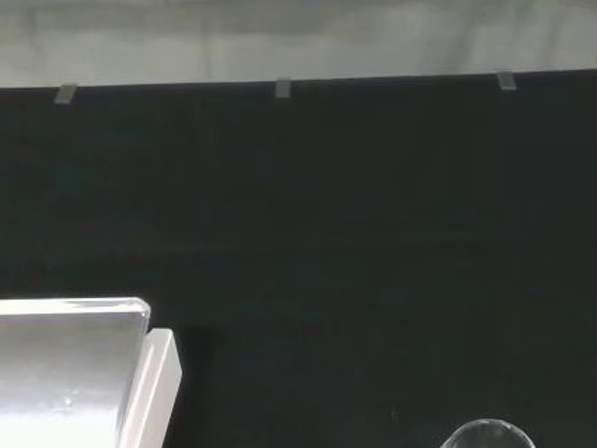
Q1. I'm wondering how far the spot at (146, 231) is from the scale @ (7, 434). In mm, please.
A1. approx. 306mm

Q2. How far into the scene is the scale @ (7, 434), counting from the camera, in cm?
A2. approx. 54.9cm

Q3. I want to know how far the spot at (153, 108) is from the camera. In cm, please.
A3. approx. 100.7cm

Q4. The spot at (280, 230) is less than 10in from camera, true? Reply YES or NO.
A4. NO

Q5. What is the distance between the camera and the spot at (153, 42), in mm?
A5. approx. 1403mm

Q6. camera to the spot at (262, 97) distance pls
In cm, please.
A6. approx. 101.9cm

